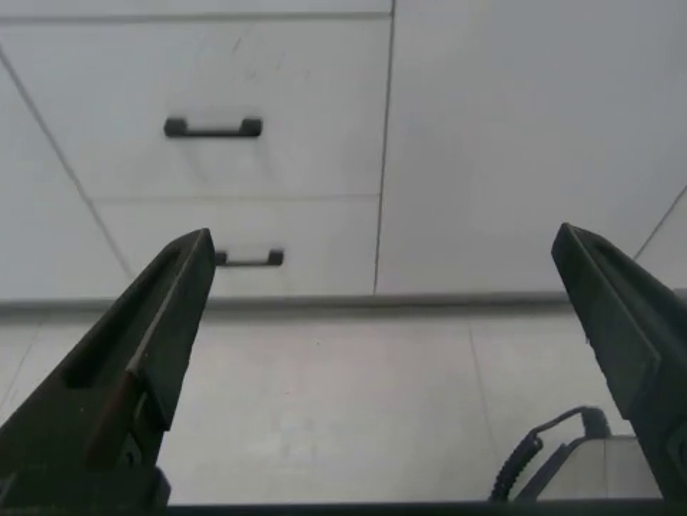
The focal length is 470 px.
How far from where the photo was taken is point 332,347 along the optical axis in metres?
0.805

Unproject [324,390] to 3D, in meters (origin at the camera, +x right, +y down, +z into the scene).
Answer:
(-0.033, 0.214, 0.759)

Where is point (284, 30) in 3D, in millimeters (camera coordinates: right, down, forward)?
(-54, -205, 427)

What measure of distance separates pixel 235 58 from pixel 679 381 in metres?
0.452

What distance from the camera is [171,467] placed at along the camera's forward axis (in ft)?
2.235

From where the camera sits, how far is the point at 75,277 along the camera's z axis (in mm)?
690

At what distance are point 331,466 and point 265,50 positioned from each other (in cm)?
55.8

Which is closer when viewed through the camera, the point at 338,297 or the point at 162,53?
the point at 162,53

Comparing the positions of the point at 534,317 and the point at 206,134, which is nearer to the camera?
the point at 206,134

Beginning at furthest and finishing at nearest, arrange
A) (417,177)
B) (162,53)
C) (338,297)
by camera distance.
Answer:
1. (338,297)
2. (417,177)
3. (162,53)

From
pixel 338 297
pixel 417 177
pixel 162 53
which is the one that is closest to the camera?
pixel 162 53

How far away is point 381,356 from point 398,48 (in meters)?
0.508

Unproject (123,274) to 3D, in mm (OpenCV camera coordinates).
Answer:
(-322, 24, 689)

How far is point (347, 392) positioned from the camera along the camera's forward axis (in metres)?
0.758

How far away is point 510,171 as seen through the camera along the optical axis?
0.564m

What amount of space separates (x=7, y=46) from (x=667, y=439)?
1.811 feet

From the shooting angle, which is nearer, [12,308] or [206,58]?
[206,58]

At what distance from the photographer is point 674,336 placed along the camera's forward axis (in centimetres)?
8.5

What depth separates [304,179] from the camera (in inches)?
22.14

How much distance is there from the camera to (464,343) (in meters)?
0.815

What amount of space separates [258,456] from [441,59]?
0.585 m

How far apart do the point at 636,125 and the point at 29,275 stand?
32.26 inches

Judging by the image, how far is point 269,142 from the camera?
0.521 metres
